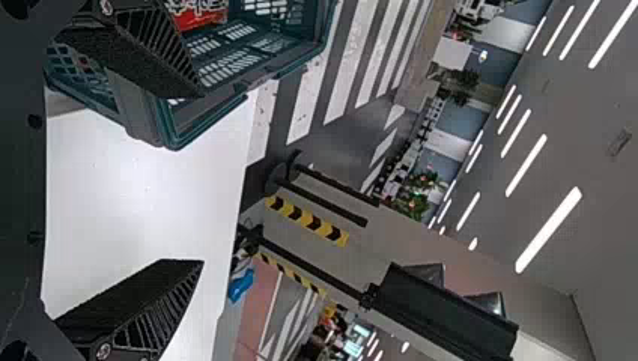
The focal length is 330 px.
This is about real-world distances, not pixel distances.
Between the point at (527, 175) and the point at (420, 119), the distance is 9.2 meters.
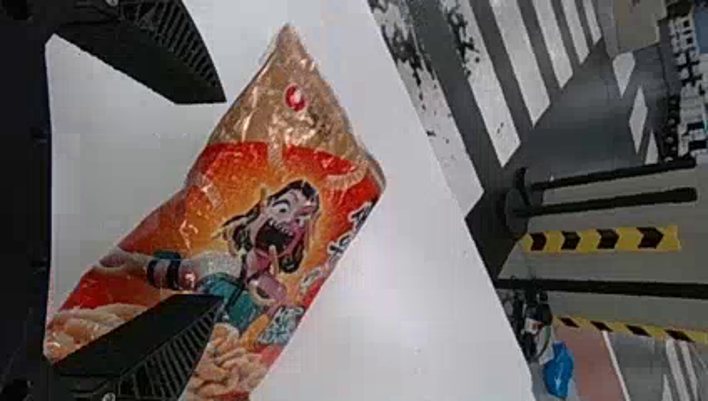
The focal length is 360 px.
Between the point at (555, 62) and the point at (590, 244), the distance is 2.1 meters.
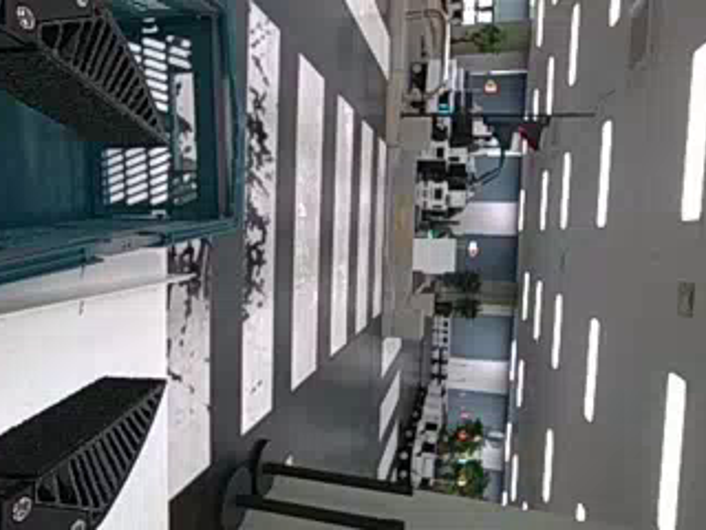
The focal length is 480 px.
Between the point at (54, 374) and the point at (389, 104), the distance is 6.2 meters.
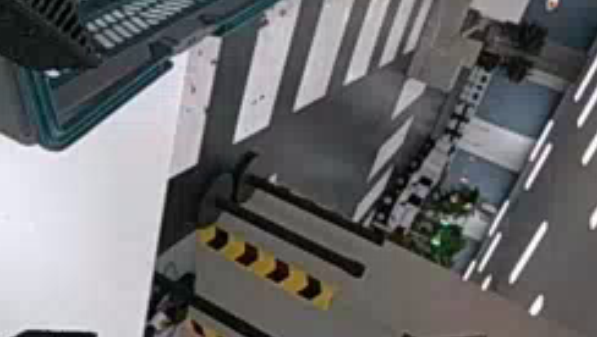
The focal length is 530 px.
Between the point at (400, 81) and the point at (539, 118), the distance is 9.8 meters.
